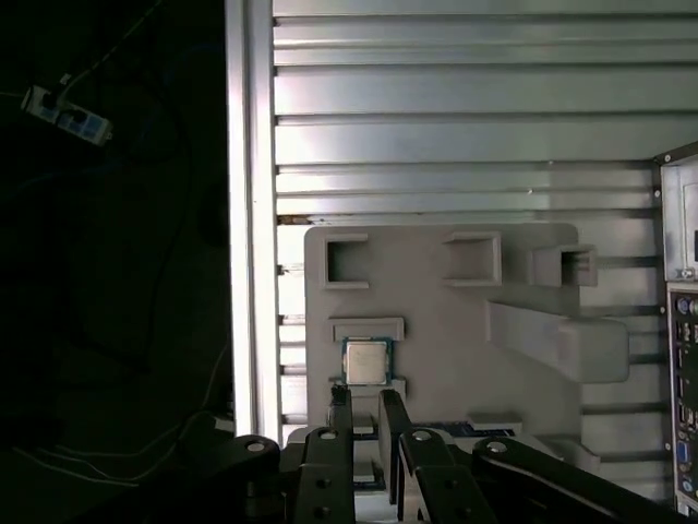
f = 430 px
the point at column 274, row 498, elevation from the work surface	240 millimeters.
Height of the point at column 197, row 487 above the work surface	254 millimeters.
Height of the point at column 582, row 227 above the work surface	0 millimeters.
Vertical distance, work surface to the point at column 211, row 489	252 millimeters.
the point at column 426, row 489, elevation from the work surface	257 millimeters.
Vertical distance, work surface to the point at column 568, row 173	0 millimeters.
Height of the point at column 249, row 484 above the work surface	243 millimeters.
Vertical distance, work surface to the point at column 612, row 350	146 millimeters.
